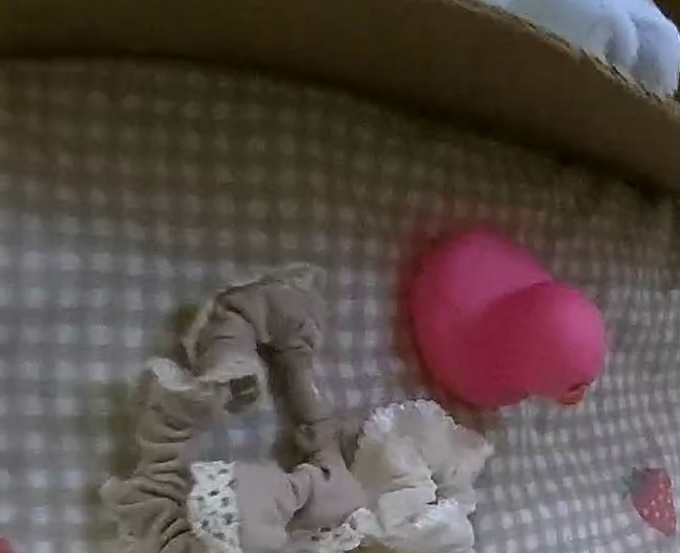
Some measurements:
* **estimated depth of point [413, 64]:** 13.2 cm
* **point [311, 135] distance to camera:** 15.6 cm
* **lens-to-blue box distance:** Not in view
